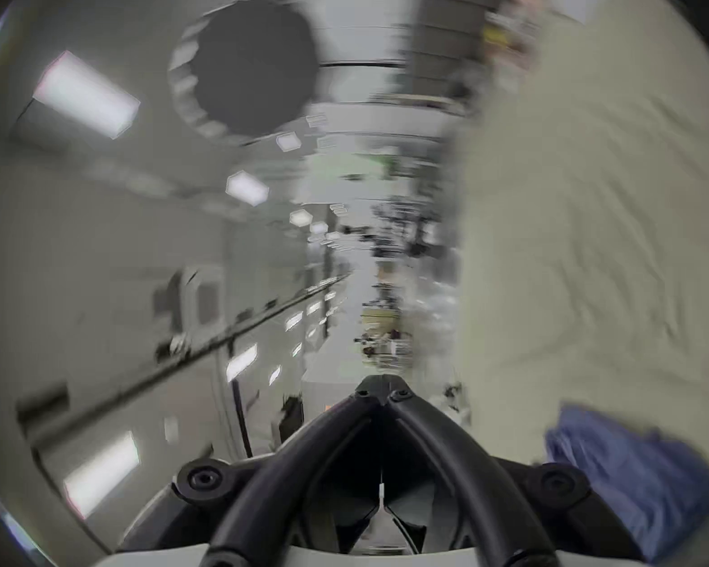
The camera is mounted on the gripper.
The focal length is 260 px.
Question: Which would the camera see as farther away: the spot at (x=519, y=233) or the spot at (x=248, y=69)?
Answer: The spot at (x=248, y=69) is deeper.

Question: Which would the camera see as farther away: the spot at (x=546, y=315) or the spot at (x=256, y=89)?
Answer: The spot at (x=256, y=89) is deeper.

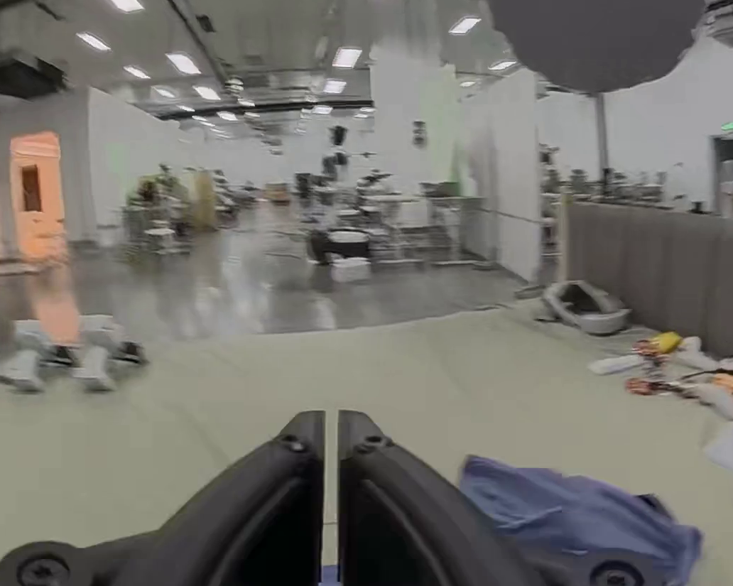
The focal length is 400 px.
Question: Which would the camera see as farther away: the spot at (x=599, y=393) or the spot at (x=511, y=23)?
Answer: The spot at (x=511, y=23) is deeper.

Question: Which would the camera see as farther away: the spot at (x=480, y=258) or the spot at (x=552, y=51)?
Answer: The spot at (x=480, y=258) is deeper.

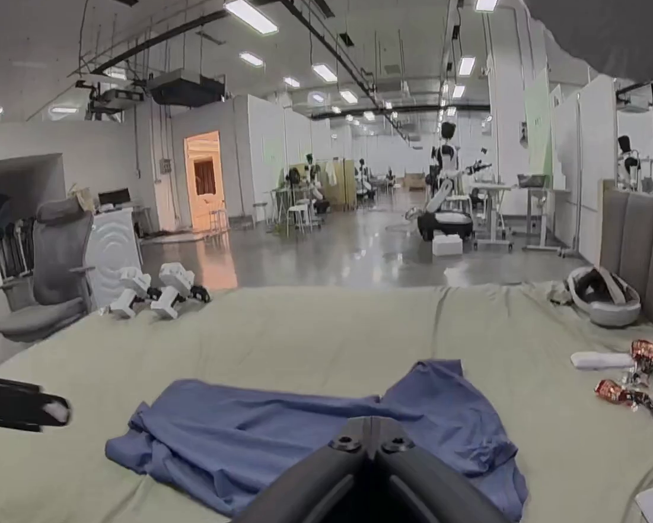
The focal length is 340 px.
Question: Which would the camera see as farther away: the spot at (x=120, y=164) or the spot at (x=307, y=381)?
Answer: The spot at (x=120, y=164) is deeper.

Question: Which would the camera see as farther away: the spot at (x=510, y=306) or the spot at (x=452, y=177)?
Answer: The spot at (x=452, y=177) is deeper.

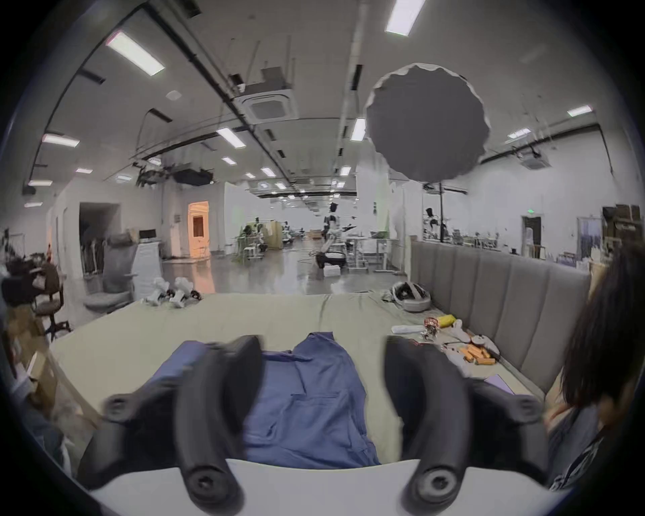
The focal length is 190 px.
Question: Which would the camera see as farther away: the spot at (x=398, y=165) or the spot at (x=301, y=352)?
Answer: The spot at (x=398, y=165) is deeper.

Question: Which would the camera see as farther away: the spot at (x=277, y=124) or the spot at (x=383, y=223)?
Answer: The spot at (x=277, y=124) is deeper.

